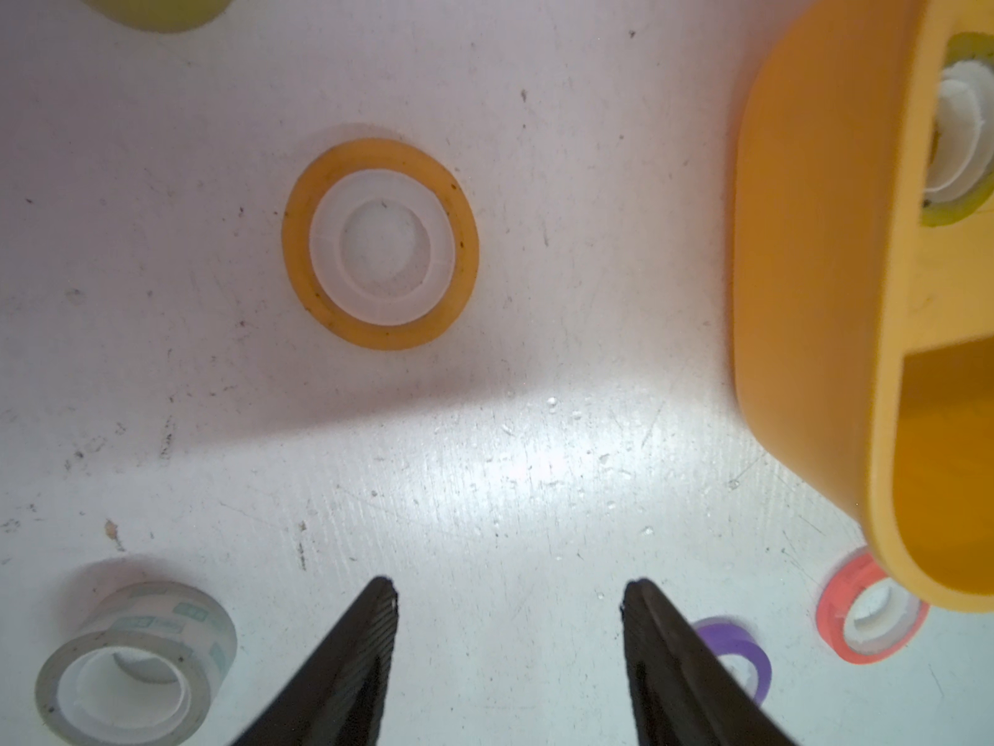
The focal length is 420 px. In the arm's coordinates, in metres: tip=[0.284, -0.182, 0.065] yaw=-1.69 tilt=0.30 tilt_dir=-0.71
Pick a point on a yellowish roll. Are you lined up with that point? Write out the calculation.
Yellowish roll: pixel (980, 76)
Spot straight below the gripper: (480, 484)
Gap right in the picture ~ 0.153 m
Gap up in the picture ~ 0.123 m
Picture right, in the arm's axes = (cos(yaw), sin(yaw)) = (cos(-1.69), sin(-1.69)) = (-0.119, -0.993)
Picture up, in the arm's axes = (-sin(yaw), cos(yaw)) = (0.993, -0.119)
Move = gap right * picture right + gap up * picture up = 0.153 * (-0.119, -0.993) + 0.123 * (0.993, -0.119) = (0.104, -0.167) m
Goal = tip + move = (0.284, -0.182) + (0.104, -0.167) = (0.388, -0.349) m
Length of the move = sqrt(0.104**2 + (-0.167)**2) = 0.197 m
Lined up (within 0.02 m)? 0.197 >= 0.02, so no
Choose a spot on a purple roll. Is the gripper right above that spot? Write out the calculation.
Purple roll: pixel (723, 635)
Spot straight below the gripper: (480, 484)
Gap right in the picture ~ 0.104 m
Gap up in the picture ~ -0.074 m
Picture right, in the arm's axes = (cos(yaw), sin(yaw)) = (cos(-1.69), sin(-1.69)) = (-0.119, -0.993)
Picture up, in the arm's axes = (-sin(yaw), cos(yaw)) = (0.993, -0.119)
Move = gap right * picture right + gap up * picture up = 0.104 * (-0.119, -0.993) + (-0.074) * (0.993, -0.119) = (-0.086, -0.094) m
Goal = tip + move = (0.284, -0.182) + (-0.086, -0.094) = (0.198, -0.276) m
Length of the move = sqrt((-0.086)**2 + (-0.094)**2) = 0.127 m
Lined up (within 0.02 m)? 0.127 >= 0.02, so no
